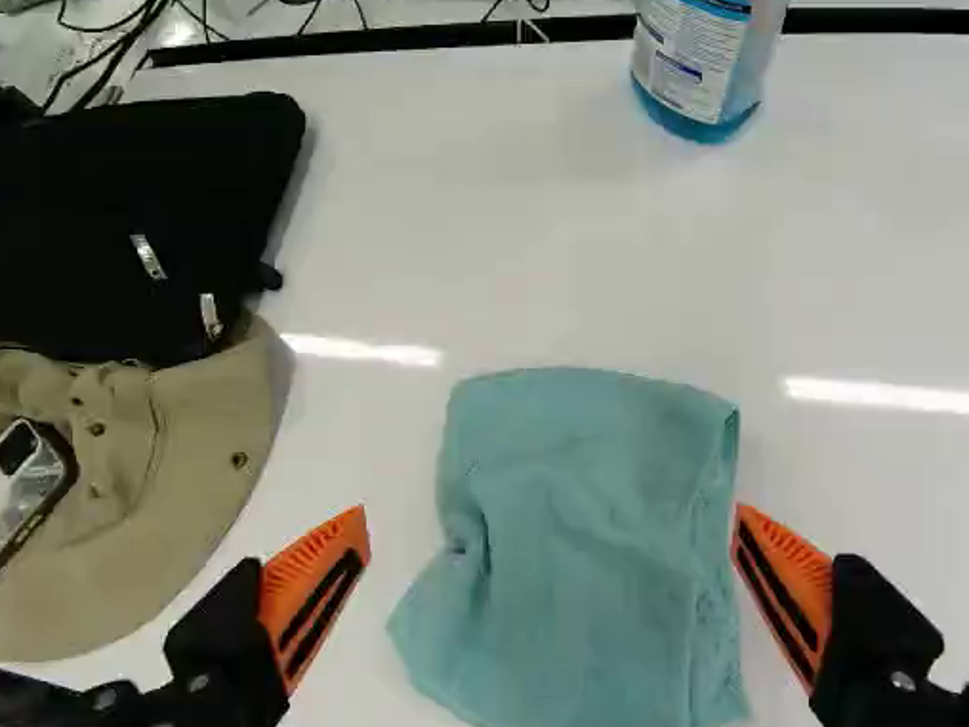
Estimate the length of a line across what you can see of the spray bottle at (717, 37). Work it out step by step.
Real size ≈ 10.4 cm
Edges: (634, 32), (775, 42)
Size in pixels = √((775 − 634)² + (42 − 32)²) = 141 px
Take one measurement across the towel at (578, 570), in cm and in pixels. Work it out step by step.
Real size ≈ 17.4 cm
Edges: (443, 534), (736, 613)
Size in pixels = √((736 − 443)² + (613 − 534)²) = 303 px
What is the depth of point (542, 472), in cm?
25.2
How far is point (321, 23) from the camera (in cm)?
47.2
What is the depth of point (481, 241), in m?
0.369
